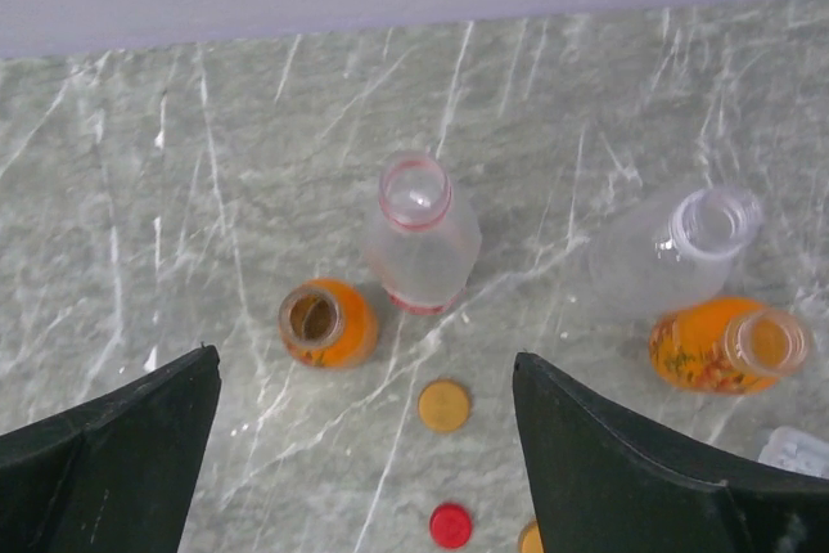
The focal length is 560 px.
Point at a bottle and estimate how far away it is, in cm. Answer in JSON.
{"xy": [731, 345], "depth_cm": 32.7}
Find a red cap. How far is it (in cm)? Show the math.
Position in the image: (451, 522)
Edges: (451, 503), (451, 548)
Size in pixels = 548 - 503 = 45 px
Actual size ≈ 3.3 cm
Distance from the camera = focal length · actual size / size in pixels = 560 · 3.3 / 45 = 41.1 cm
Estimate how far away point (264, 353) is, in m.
0.455
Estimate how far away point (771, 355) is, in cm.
31.2
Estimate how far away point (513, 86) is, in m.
0.464
